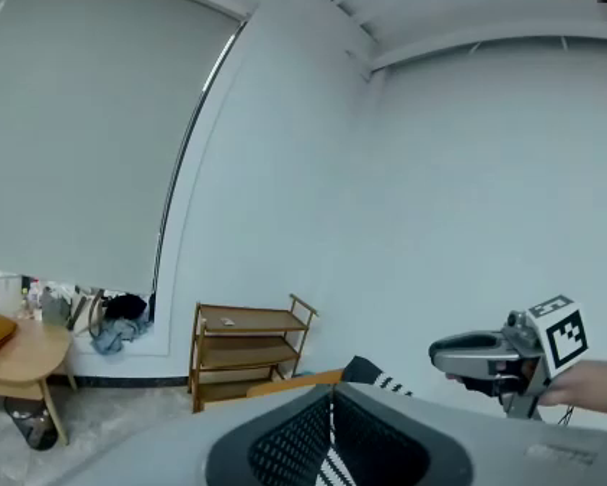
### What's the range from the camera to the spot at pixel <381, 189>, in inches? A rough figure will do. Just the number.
58

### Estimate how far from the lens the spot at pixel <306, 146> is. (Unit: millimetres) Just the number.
1517

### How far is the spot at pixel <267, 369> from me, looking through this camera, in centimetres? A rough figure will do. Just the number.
165

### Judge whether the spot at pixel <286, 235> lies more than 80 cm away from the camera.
Yes

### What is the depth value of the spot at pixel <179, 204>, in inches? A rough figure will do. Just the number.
47

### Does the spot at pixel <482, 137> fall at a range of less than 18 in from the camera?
No

